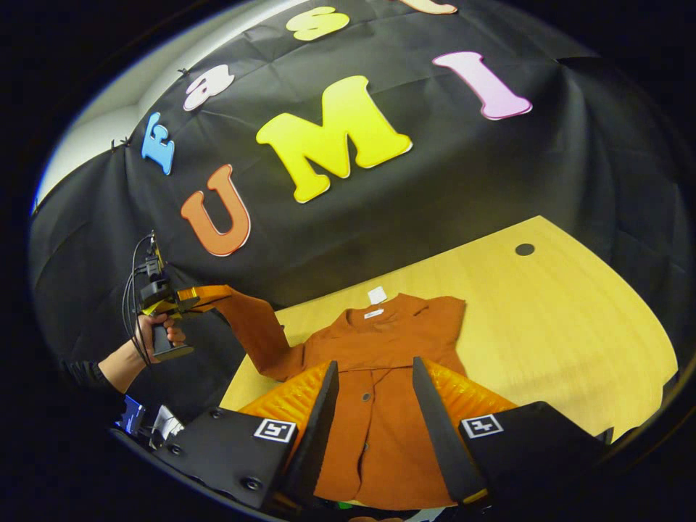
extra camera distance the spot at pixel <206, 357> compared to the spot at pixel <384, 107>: 0.40 m
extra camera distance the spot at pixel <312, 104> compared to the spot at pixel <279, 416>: 0.40 m
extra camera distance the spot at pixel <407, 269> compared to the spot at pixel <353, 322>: 0.11 m
